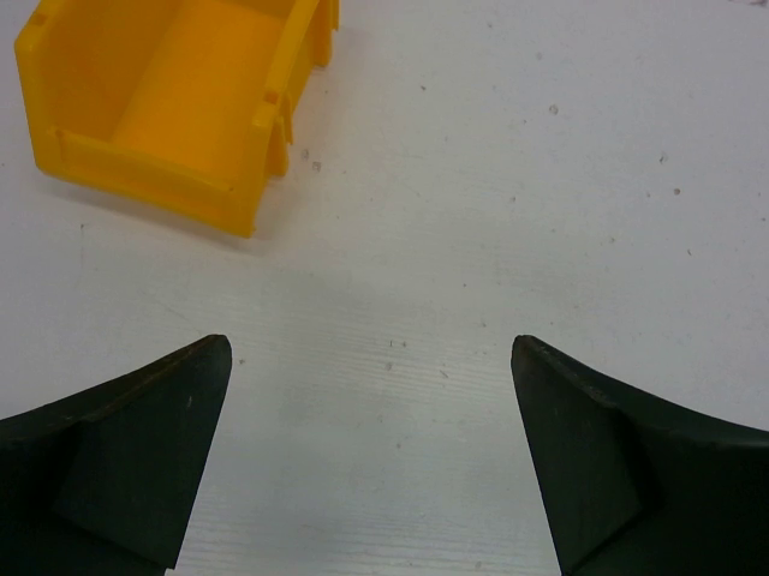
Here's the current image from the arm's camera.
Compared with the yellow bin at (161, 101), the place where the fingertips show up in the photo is lower.
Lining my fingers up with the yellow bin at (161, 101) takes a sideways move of 13.8 centimetres left.
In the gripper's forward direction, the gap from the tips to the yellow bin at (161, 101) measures 21.0 centimetres.
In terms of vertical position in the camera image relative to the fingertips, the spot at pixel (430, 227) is further up.
